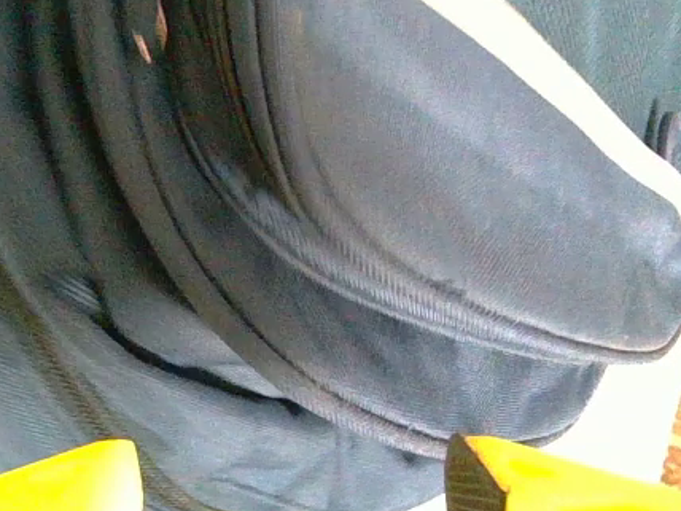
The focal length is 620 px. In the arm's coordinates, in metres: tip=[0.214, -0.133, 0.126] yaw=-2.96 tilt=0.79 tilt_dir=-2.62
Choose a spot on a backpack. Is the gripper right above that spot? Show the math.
Backpack: pixel (277, 171)
Spot straight below the gripper: (105, 355)
Error right in the image ≈ 0.018 m
Error up in the image ≈ 0.042 m
Image right, in the arm's axes = (cos(yaw), sin(yaw)) = (cos(-2.96), sin(-2.96)) = (-0.984, -0.181)
Image up, in the arm's axes = (-sin(yaw), cos(yaw)) = (0.181, -0.984)
Move = error right × image right + error up × image up = 0.018 × (-0.984, -0.181) + 0.042 × (0.181, -0.984) = (-0.010, -0.045) m
Goal = tip + move = (0.214, -0.133) + (-0.010, -0.045) = (0.204, -0.178) m
Length of the move = √((-0.010)² + (-0.045)²) = 0.046 m
Lined up (within 0.02 m)? 0.046 ≥ 0.02, so no
